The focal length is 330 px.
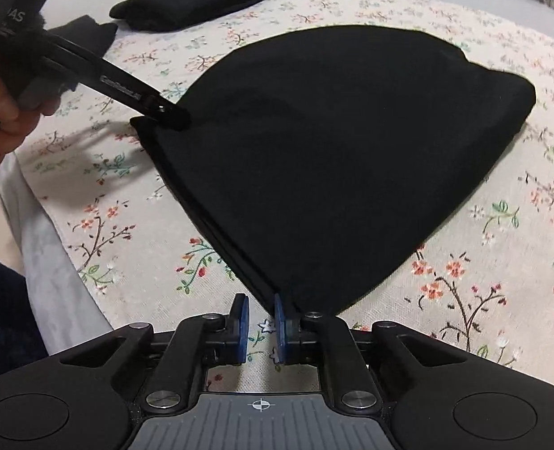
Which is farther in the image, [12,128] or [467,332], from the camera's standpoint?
[12,128]

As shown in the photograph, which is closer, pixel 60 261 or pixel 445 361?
pixel 445 361

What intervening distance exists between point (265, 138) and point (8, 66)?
18.7cm

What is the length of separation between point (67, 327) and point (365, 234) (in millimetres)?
177

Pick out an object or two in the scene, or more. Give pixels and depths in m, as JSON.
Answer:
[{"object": "small white crosshair", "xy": [260, 404], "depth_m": 0.056}]

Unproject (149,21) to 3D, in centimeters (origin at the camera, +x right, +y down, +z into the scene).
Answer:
(-21.7, -35.0, 46.2)

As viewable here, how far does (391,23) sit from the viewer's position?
0.42m

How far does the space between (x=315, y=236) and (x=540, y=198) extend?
0.17 m

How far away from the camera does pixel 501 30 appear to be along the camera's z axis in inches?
16.23

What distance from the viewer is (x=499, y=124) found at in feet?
0.68

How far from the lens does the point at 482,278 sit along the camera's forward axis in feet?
0.51

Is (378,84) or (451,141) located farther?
(378,84)

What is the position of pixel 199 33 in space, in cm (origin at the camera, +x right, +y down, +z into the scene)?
(-12.5, -31.3, 46.8)

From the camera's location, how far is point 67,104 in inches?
13.11

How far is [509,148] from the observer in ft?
0.70

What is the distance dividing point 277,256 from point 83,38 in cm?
56.5

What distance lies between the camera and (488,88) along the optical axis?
234 millimetres

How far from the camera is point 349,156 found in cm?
20.7
